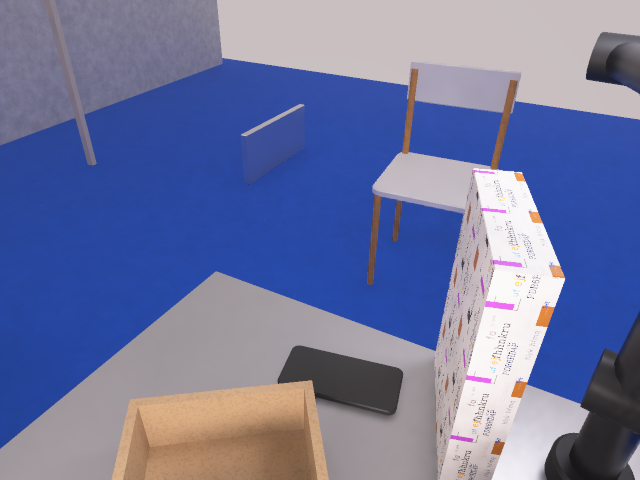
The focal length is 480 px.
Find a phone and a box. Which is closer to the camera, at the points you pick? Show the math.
Phone: pixel (345, 379), depth ≈ 63.5 cm
Box: pixel (491, 322), depth ≈ 39.2 cm
Comparison: 39.2 < 63.5
Closer to the camera: box
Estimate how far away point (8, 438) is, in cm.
142.3
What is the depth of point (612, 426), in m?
0.45
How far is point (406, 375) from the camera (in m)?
0.65
